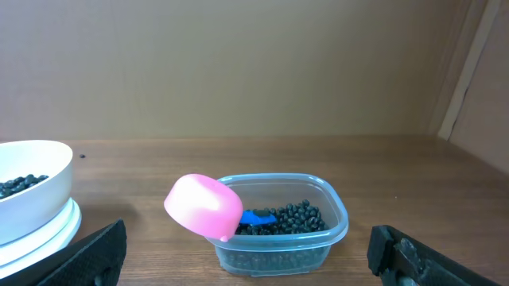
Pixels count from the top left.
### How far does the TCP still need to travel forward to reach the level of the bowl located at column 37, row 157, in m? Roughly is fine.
0.25 meters

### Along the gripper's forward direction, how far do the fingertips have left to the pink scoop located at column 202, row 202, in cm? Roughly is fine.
10 centimeters

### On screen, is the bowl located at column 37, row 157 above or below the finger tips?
above

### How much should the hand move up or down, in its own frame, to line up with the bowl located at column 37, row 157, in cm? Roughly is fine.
down: 10 centimeters

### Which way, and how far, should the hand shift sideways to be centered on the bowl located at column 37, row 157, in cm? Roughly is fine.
left: 31 centimeters

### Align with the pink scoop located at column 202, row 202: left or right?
left

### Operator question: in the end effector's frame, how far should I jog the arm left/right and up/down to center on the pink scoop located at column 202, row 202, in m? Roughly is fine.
left: 0.04 meters, down: 0.07 meters

